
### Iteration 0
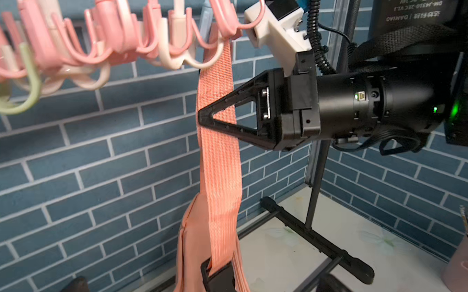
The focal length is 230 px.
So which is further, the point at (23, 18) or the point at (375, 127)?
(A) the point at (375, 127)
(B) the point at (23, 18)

(A) the point at (375, 127)

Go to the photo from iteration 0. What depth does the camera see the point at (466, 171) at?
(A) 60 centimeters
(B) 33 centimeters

(A) 60 centimeters

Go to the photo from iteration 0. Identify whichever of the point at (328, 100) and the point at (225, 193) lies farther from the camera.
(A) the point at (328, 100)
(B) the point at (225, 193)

(B) the point at (225, 193)


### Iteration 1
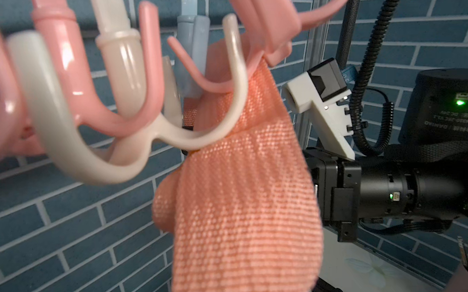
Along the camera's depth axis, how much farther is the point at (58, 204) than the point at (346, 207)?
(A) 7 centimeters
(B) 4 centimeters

(A) 7 centimeters

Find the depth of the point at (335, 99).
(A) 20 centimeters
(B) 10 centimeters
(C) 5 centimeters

(A) 20 centimeters

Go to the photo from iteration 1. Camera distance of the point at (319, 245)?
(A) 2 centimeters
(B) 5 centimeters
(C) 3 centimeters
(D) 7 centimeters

(D) 7 centimeters


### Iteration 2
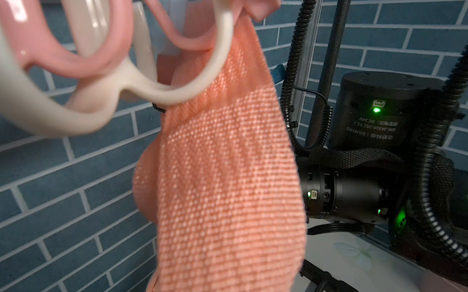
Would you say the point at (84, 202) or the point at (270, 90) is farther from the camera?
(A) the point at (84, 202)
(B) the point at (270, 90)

(A) the point at (84, 202)

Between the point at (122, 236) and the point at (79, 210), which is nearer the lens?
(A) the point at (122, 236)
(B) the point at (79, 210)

(B) the point at (79, 210)

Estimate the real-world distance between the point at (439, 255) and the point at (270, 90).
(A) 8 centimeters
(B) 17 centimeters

(B) 17 centimeters


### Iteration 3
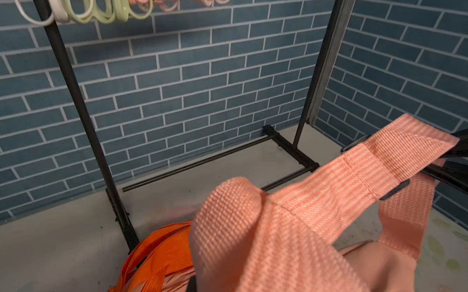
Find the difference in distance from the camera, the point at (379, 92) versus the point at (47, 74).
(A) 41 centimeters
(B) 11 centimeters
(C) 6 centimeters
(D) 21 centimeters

(A) 41 centimeters

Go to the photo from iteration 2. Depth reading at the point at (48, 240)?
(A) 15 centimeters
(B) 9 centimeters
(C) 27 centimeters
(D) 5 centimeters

(C) 27 centimeters

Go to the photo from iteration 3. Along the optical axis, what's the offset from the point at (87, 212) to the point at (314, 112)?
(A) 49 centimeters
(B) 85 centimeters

(A) 49 centimeters

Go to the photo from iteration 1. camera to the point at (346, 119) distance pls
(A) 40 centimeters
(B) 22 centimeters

(B) 22 centimeters

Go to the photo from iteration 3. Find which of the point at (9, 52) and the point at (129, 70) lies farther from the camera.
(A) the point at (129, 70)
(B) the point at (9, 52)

(A) the point at (129, 70)

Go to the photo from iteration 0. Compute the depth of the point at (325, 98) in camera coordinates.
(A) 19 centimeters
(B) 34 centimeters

(A) 19 centimeters

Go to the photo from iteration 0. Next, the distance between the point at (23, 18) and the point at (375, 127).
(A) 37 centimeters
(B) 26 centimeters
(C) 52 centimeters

(B) 26 centimeters

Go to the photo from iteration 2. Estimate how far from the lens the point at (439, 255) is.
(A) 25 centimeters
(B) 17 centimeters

(B) 17 centimeters

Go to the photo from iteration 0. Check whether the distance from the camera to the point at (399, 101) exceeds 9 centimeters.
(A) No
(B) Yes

(B) Yes

